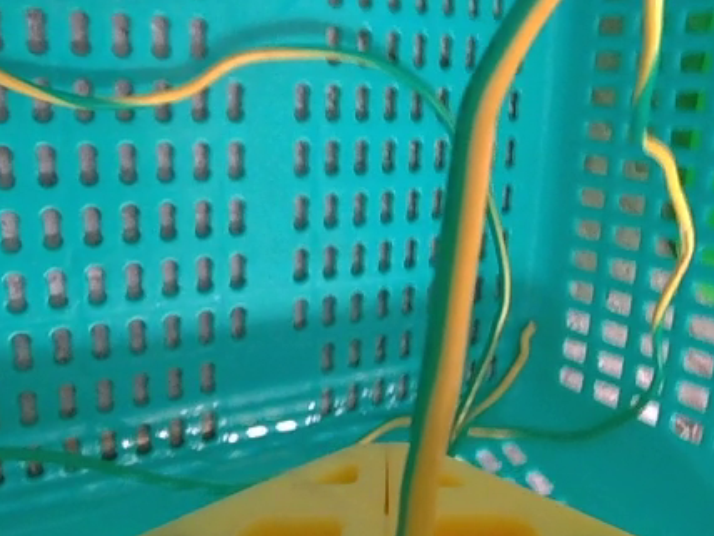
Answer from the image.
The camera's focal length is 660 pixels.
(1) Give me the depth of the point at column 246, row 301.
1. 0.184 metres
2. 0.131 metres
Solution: 1
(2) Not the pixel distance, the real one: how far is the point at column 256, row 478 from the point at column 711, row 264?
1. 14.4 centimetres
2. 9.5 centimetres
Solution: 1
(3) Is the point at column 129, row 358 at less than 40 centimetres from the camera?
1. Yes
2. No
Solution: 1
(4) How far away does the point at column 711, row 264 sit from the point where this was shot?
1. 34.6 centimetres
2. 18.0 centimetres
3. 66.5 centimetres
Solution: 2
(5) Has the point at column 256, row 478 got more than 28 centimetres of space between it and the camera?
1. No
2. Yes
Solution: 1
